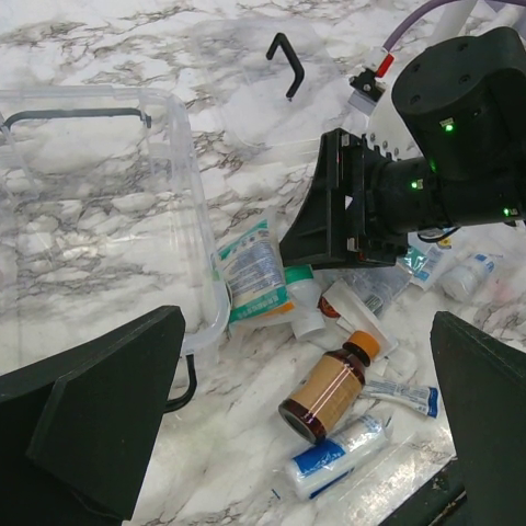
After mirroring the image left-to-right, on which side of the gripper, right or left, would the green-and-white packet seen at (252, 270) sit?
Right.

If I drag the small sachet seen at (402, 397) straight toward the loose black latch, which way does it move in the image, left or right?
Left.

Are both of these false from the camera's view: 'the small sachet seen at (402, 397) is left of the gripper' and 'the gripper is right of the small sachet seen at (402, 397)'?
Yes.

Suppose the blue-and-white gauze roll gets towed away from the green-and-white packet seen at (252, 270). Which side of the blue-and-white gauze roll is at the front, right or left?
Right.

